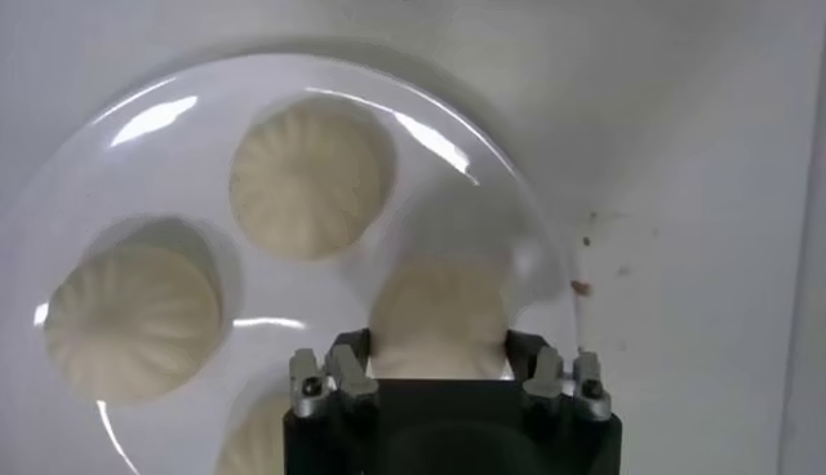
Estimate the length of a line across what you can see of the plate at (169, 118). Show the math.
Real span: about 17.7 cm
Edge pixels: (190, 68), (287, 372)
Apparent span = sqrt((287 - 190)^2 + (372 - 68)^2) = 319 px
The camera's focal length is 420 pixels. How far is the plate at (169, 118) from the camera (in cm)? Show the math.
Distance from the camera = focal length * real span / apparent span = 420 * 17.7 / 319 = 23.3 cm
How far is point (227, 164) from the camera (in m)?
0.240
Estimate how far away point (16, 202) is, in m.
0.220
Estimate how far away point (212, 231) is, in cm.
24.3
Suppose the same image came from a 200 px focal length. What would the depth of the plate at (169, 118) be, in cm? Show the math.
Distance from the camera = focal length * real span / apparent span = 200 * 17.7 / 319 = 11.1 cm
